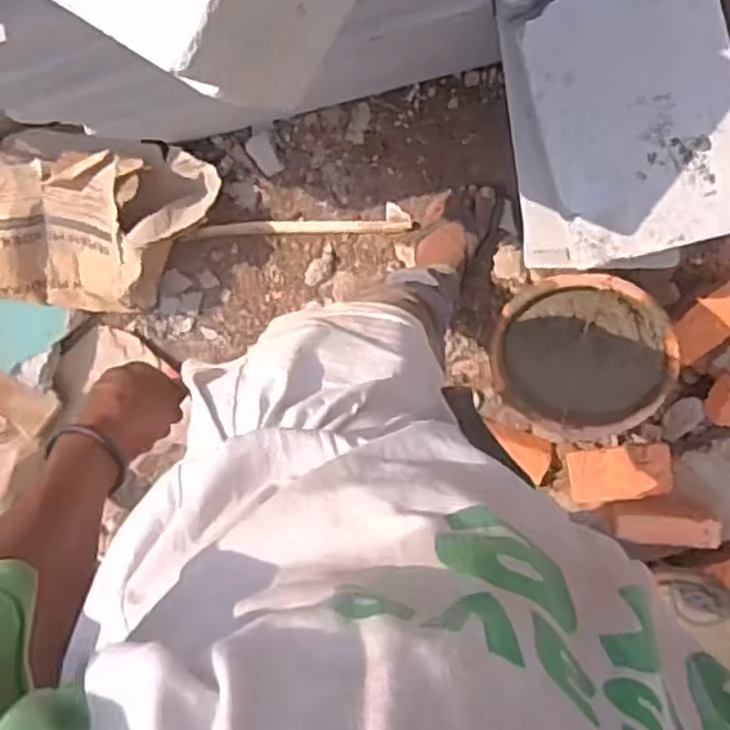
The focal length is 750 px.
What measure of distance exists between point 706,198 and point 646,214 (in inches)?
2.29

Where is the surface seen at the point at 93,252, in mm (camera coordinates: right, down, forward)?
(-448, -187, 1240)

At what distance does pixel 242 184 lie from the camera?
1265mm

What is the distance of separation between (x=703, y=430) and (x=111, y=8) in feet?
3.656

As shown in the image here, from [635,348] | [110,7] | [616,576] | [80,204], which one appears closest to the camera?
[616,576]

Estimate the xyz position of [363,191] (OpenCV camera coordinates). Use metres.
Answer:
(-0.002, -0.290, 1.226)

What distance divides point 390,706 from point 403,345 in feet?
1.185

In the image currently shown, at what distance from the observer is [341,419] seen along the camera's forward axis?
444 mm

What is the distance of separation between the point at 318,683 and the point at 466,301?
1.083 metres

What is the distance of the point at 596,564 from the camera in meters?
0.324

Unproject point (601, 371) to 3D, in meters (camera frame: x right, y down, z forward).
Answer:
(0.330, 0.007, 1.042)

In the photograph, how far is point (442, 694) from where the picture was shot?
0.571 ft

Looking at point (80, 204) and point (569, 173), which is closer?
point (569, 173)

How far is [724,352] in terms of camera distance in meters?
1.197

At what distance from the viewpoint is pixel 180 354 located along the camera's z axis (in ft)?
4.369

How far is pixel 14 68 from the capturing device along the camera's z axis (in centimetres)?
85.7

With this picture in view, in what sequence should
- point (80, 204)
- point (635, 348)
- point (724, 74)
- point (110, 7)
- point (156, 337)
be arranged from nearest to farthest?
1. point (110, 7)
2. point (724, 74)
3. point (635, 348)
4. point (80, 204)
5. point (156, 337)

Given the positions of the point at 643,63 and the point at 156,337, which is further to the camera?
the point at 156,337

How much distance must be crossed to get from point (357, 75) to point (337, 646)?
1.100 metres

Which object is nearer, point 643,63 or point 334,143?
point 643,63

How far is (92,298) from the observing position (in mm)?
1277

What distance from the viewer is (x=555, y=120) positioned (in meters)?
0.739

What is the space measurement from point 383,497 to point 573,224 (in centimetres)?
53.7
